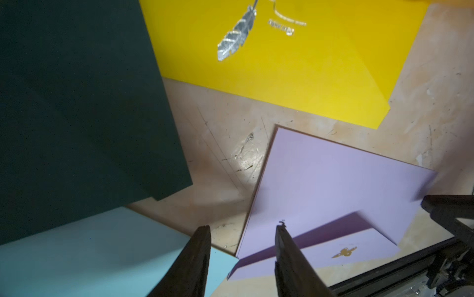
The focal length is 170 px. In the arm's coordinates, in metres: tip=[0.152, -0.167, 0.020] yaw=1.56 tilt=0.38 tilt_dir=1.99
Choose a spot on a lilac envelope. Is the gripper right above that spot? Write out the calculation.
Lilac envelope: pixel (339, 192)
Where the gripper would land: (232, 219)
Offset right in the image ≈ 0.092 m
Offset up in the image ≈ -0.001 m
Image right, in the arm's axes = (cos(yaw), sin(yaw)) = (cos(1.56), sin(1.56)) = (0.011, 1.000)
Image up, in the arm's axes = (-sin(yaw), cos(yaw)) = (-1.000, 0.011)
Move = offset right × image right + offset up × image up = 0.092 × (0.011, 1.000) + (-0.001) × (-1.000, 0.011) = (0.002, 0.092) m
Goal = tip + move = (0.152, -0.167) + (0.002, 0.092) = (0.154, -0.075) m
Length of the move = √(0.002² + 0.092²) = 0.092 m
Lined up (within 0.02 m)? 0.092 ≥ 0.02, so no
